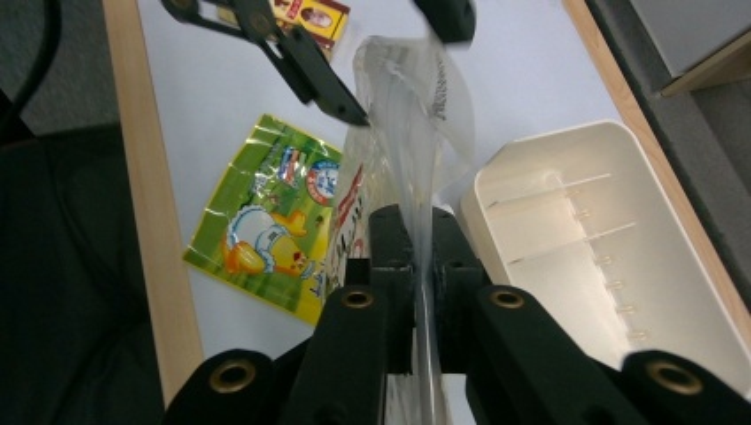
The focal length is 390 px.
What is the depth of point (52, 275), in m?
0.368
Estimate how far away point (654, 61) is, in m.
1.332
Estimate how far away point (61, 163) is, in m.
0.416
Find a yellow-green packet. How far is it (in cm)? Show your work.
Location: (259, 243)
Opposite edges: (248, 291), (320, 141)
Apparent size = sqrt((320 - 248)^2 + (291 - 141)^2) = 166 px
Real size ≈ 14.4 cm
Distance = focal length * real size / apparent size = 390 * 14.4 / 166 = 33.8 cm
